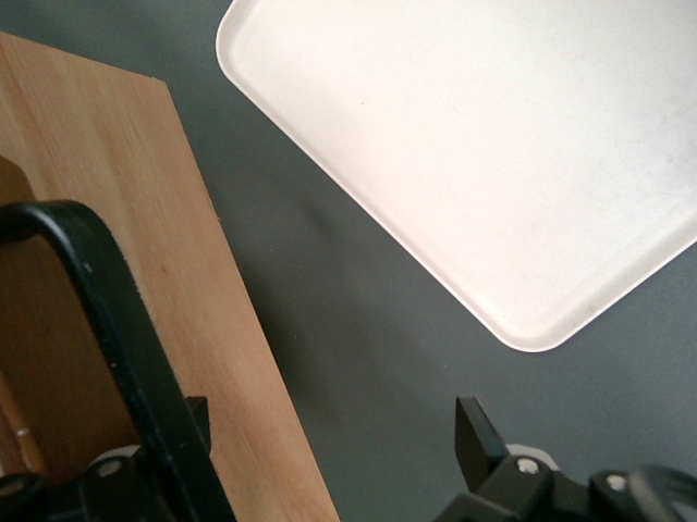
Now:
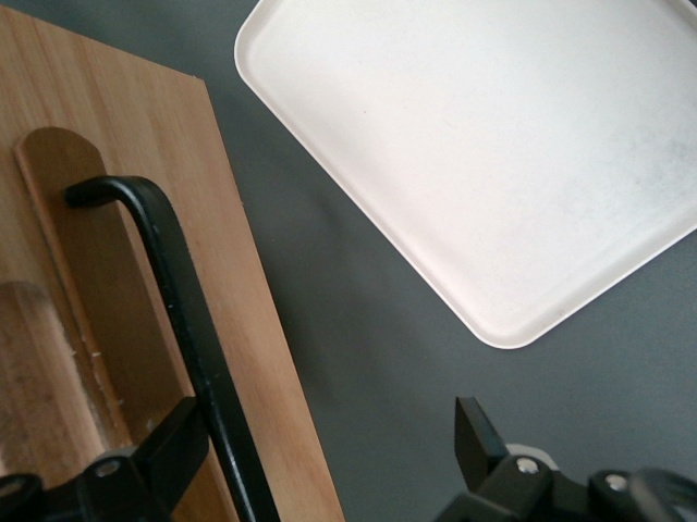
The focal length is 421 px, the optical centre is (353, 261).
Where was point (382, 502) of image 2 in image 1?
out of view
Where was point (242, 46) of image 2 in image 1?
[224, 41]
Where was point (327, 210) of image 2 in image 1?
[328, 213]
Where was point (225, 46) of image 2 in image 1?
[208, 43]
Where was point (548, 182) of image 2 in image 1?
[570, 166]
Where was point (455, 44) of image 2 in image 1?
[458, 21]
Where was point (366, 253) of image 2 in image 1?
[373, 257]
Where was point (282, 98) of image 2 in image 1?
[271, 95]
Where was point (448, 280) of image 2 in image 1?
[465, 280]
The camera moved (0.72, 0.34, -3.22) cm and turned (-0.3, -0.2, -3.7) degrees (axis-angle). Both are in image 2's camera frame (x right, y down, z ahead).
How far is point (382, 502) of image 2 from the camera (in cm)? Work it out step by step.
In image 1: out of view, so can't triangulate
Estimated depth: about 45.5 cm
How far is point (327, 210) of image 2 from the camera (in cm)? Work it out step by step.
In image 1: (328, 213)
Lens distortion: small
Corrected for the turn = (328, 213) rotated by (0.3, 0.2, 3.7) degrees = (333, 209)
Parallax in x = 333 - 327 = 6 px, too small to triangulate
Estimated depth: about 40.3 cm
